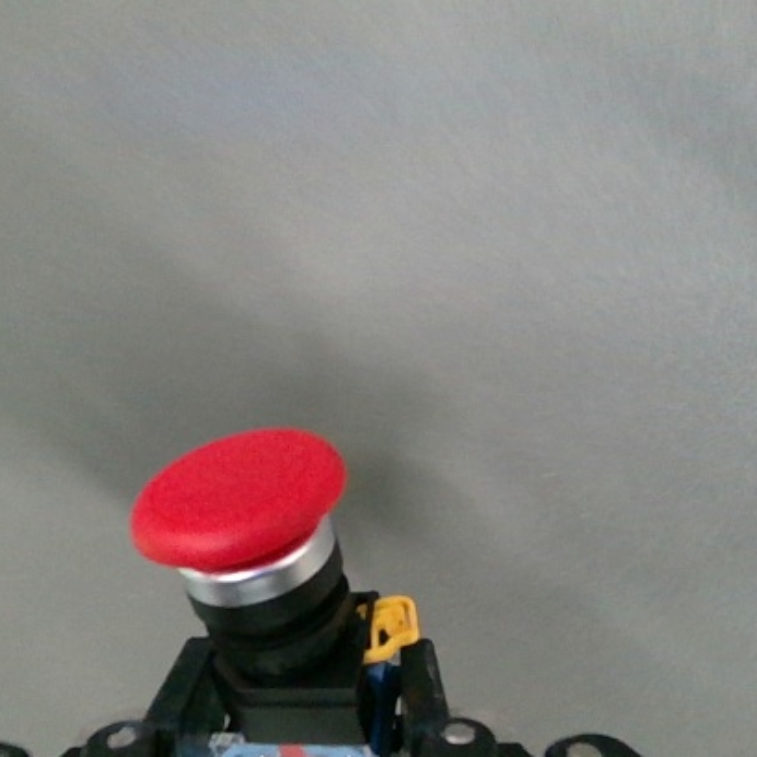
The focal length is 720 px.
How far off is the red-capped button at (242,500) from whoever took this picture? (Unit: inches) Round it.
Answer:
5 in from the camera.
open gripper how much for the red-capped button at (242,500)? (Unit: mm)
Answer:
38 mm
